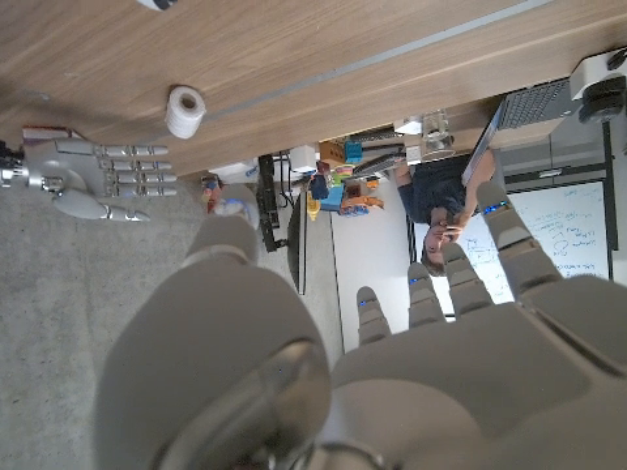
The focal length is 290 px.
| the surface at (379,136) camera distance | 93.7 centimetres |
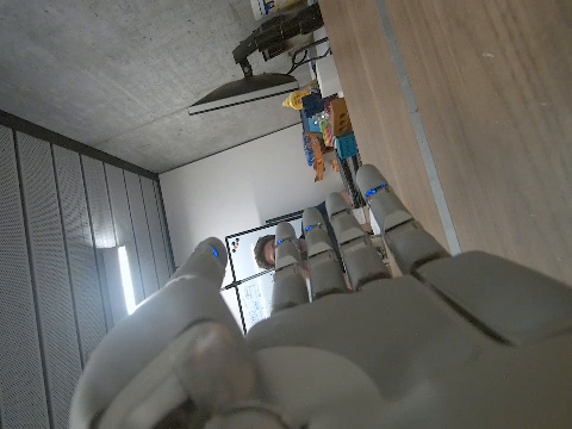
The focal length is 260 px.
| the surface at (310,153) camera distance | 216.2 centimetres |
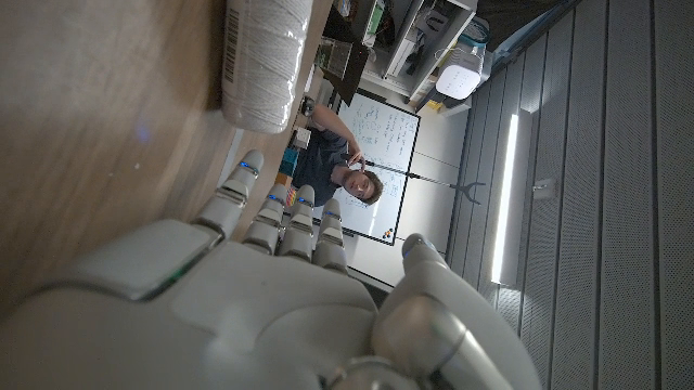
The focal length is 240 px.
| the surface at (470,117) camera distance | 260.9 centimetres |
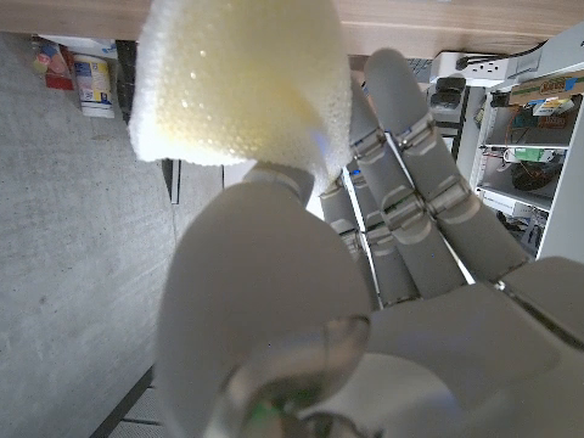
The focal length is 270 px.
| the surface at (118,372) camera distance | 159.0 centimetres |
